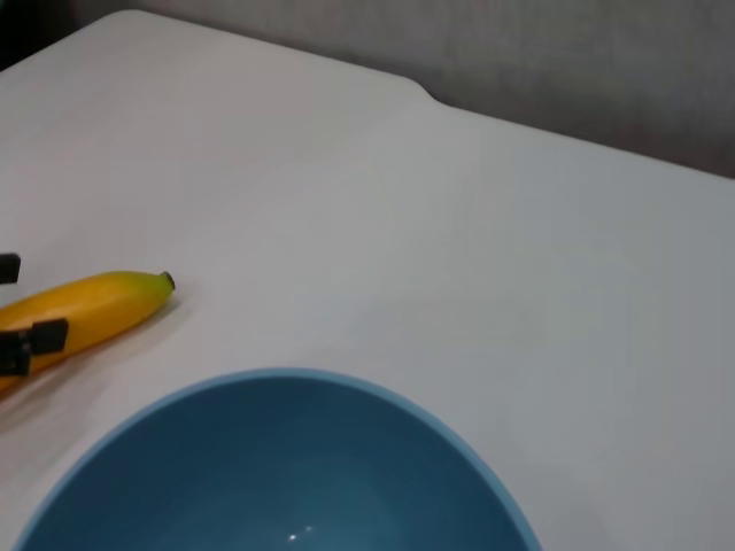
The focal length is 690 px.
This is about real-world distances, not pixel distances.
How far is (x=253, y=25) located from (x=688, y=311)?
1.641 feet

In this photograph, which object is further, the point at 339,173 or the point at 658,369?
the point at 339,173

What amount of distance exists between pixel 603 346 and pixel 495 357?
0.06m

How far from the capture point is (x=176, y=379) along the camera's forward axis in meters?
0.39

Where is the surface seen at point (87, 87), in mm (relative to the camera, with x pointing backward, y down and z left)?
(-646, -174, 264)

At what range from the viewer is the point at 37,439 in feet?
1.23

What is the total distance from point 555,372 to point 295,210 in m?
0.22

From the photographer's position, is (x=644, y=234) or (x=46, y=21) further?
(x=46, y=21)

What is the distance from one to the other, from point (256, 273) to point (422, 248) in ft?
0.36

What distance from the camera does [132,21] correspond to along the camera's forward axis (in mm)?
744

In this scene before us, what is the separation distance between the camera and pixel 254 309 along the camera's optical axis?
0.43 meters

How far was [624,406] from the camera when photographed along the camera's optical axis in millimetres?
363

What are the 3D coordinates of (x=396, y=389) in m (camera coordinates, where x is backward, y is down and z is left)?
(-0.375, 0.061, -0.012)

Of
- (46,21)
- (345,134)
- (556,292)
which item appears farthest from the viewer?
(46,21)

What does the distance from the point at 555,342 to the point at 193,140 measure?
0.34 metres

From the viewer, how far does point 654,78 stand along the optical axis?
512mm

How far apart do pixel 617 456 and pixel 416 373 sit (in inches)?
4.31

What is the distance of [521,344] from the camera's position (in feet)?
1.30

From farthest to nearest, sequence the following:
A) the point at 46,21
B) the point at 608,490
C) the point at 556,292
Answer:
the point at 46,21
the point at 556,292
the point at 608,490

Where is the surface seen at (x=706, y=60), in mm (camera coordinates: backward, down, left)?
(-481, -149, -227)

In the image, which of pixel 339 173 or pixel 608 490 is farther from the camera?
pixel 339 173

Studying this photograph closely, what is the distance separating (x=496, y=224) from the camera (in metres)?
0.47

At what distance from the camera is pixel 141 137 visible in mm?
580
